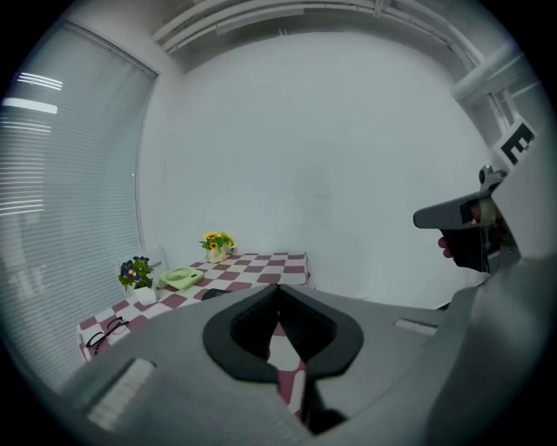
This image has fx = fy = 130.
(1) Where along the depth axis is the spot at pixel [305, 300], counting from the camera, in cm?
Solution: 7.7 cm
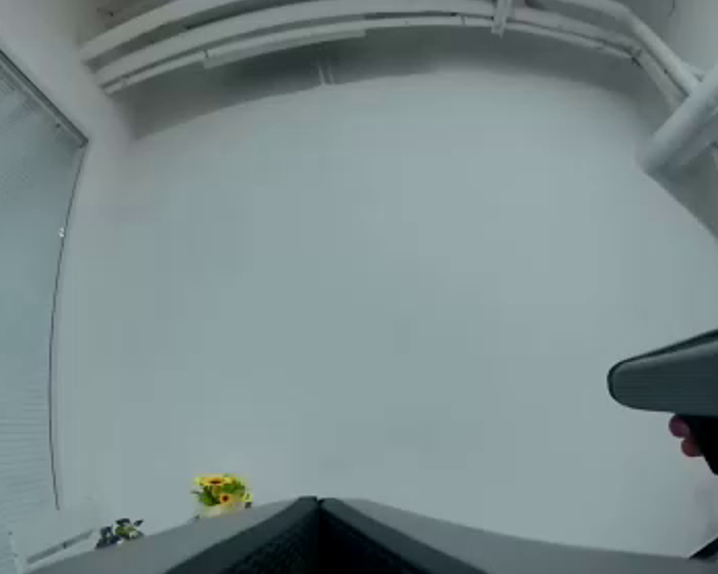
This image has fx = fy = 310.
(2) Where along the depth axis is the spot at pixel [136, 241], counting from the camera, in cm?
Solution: 118.9 cm
